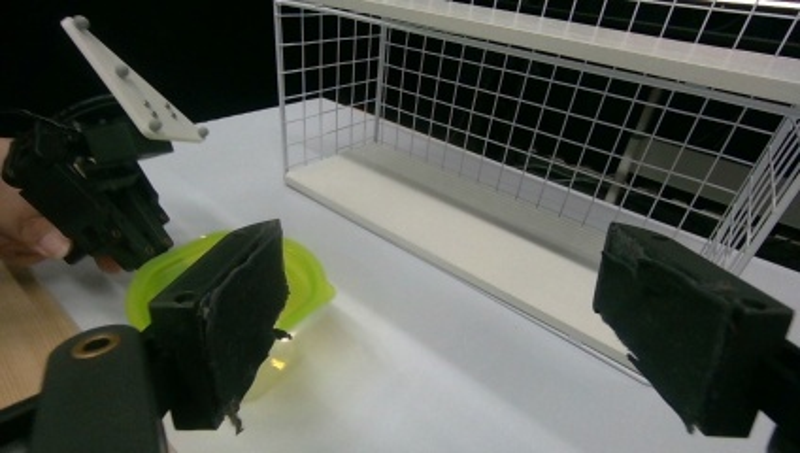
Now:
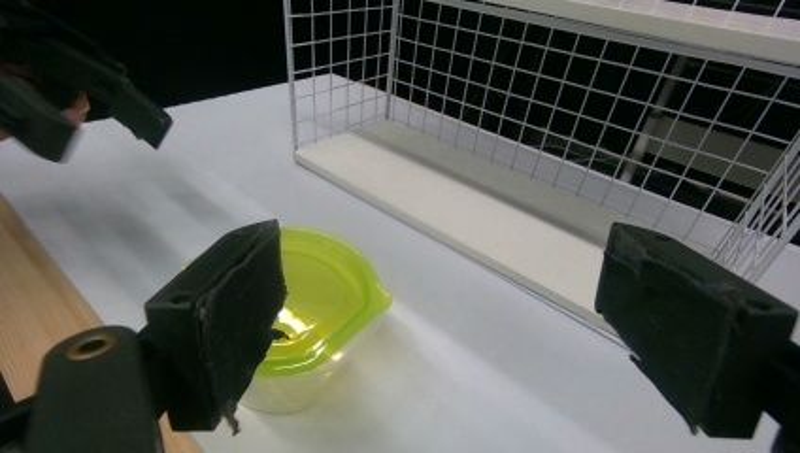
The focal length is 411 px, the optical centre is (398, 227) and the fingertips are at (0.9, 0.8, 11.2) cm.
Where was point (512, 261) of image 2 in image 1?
[497, 279]
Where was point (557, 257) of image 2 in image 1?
[540, 275]
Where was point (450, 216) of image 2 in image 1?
[436, 235]
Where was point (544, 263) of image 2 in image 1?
[528, 280]
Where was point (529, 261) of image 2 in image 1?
[513, 279]
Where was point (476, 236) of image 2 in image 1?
[462, 255]
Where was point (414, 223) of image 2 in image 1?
[401, 243]
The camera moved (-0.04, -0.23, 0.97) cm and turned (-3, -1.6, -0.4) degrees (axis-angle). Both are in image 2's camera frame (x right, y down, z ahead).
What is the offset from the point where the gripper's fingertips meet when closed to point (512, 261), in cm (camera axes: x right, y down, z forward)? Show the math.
Match in image 1: (497, 279)
Lens distortion: small
Corrected for the turn = (497, 279) rotated by (3, 1.6, 0.4) degrees = (508, 258)
Parallax in x = 508 - 512 = -4 px, too small to triangulate
Estimated depth ≈ 33.2 cm
Right of the camera = (x - centre x) × depth / focal length = (512 - 398) × 33.2 / 411 = 9.2 cm
Down from the camera = (y - centre y) × depth / focal length = (261 - 227) × 33.2 / 411 = 2.7 cm
Offset = (right, down, depth) - fingertips = (9.2, 2.7, 33.2) - (0.9, 0.8, 11.2) = (8.3, 1.9, 22.0) cm
If I closed now, would that point be between the fingertips? no
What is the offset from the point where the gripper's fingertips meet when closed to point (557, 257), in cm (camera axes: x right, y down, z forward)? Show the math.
Match in image 1: (540, 275)
Lens distortion: small
Corrected for the turn = (540, 275) rotated by (3, 1.6, 0.4) degrees = (552, 255)
Parallax in x = 552 - 557 = -5 px, too small to triangulate
Estimated depth ≈ 34.0 cm
Right of the camera = (x - centre x) × depth / focal length = (557 - 398) × 34.0 / 411 = 13.2 cm
Down from the camera = (y - centre y) × depth / focal length = (257 - 227) × 34.0 / 411 = 2.5 cm
Offset = (right, down, depth) - fingertips = (13.2, 2.5, 34.0) - (0.9, 0.8, 11.2) = (12.3, 1.7, 22.8) cm
If I closed now, would that point be between the fingertips? no
